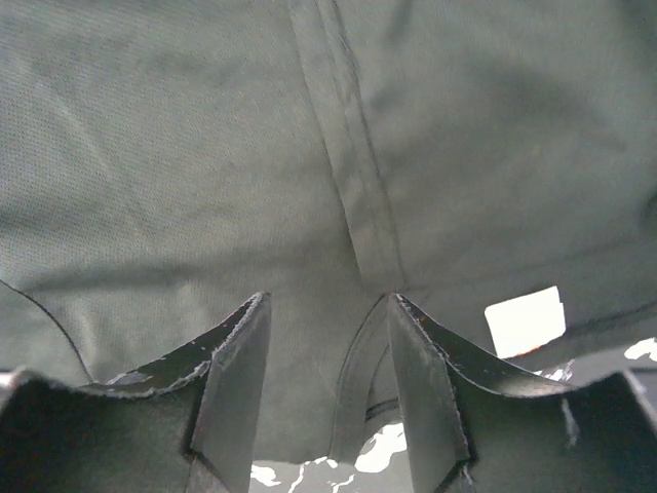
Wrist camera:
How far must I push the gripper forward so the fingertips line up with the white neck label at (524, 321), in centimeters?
Approximately 0.8 centimeters.
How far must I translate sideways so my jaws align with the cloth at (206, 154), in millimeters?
48 millimeters to the left.
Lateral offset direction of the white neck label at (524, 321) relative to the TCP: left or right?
Right.
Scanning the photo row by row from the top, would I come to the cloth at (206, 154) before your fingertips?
Yes.
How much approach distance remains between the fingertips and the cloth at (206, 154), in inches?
Approximately 2.0 inches.
